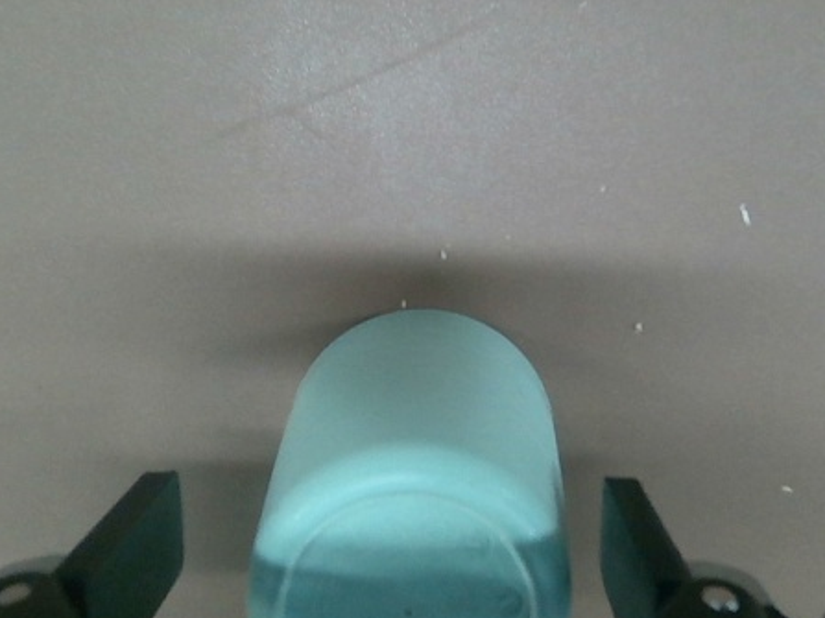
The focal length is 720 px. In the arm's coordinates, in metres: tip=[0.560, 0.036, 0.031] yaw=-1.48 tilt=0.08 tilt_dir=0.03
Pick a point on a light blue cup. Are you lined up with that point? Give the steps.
Light blue cup: at (410, 554)
Spot straight below the gripper: (398, 495)
Offset right in the image ≈ 0.004 m
Offset up in the image ≈ 0.009 m (as if seen from straight overhead; perspective puts the point's pixel below the landing spot)
Image right, in the arm's axes = (cos(yaw), sin(yaw)) = (cos(-1.48), sin(-1.48)) = (0.091, -0.996)
Image up, in the arm's axes = (-sin(yaw), cos(yaw)) = (0.996, 0.091)
Move = offset right · image right + offset up · image up = 0.004 · (0.091, -0.996) + 0.009 · (0.996, 0.091) = (0.009, -0.003) m
Target = tip + move = (0.560, 0.036) + (0.009, -0.003) = (0.569, 0.033) m
Distance to move = √(0.009² + (-0.003)²) = 0.009 m
Lined up (within 0.02 m)? 0.009 < 0.02, so yes
